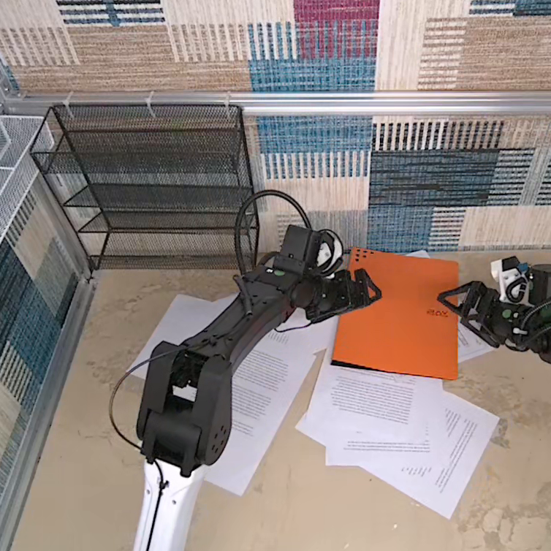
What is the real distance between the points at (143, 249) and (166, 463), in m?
0.727
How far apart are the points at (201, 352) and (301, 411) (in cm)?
39.9
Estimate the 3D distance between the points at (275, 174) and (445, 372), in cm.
51.4
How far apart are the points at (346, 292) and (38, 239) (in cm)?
63.6
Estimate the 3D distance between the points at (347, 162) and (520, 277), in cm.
40.1
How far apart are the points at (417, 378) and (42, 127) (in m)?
0.772
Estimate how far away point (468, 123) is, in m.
1.033
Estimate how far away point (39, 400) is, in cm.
107.5
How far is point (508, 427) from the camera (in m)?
0.972
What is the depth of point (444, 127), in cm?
104.0
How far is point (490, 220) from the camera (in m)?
1.214
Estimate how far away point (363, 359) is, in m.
1.044
